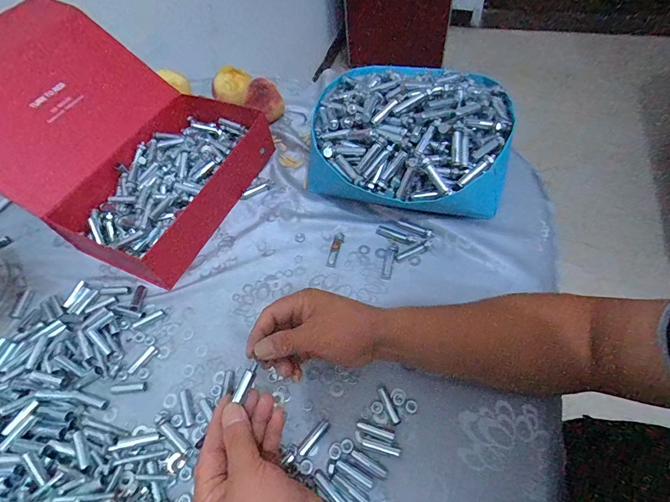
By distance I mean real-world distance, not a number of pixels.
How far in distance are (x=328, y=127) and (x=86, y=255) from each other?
15.85 inches

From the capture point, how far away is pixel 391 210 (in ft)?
1.712

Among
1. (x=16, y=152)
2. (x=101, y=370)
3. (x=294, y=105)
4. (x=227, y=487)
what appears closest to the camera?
(x=227, y=487)

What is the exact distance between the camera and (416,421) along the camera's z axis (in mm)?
373

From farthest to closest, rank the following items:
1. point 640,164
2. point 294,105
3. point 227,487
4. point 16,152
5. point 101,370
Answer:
point 294,105 > point 640,164 > point 16,152 > point 101,370 > point 227,487

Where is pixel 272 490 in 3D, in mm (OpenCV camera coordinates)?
(-47, 178, 265)

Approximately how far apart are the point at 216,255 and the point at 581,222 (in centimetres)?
52.8

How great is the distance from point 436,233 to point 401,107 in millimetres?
174

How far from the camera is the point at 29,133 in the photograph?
1.618 ft

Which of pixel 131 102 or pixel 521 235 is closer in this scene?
pixel 521 235

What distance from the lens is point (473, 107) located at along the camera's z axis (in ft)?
1.453

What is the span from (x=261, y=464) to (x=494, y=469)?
23.1 centimetres

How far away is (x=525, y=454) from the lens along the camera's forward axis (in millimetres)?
354

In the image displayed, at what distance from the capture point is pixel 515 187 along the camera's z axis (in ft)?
1.730

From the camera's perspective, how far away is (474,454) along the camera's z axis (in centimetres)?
35.8

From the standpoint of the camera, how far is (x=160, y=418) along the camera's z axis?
386mm

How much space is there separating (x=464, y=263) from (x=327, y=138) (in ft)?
0.831

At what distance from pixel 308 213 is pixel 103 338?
314 millimetres

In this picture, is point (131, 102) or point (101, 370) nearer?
point (101, 370)

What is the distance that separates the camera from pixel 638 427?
1.091 feet

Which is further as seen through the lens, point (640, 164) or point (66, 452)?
point (640, 164)

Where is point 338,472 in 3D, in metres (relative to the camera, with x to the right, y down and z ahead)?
(0.003, 0.218, 0.350)

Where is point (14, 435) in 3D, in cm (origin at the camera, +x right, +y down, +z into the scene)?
(-33.6, 19.3, 37.4)
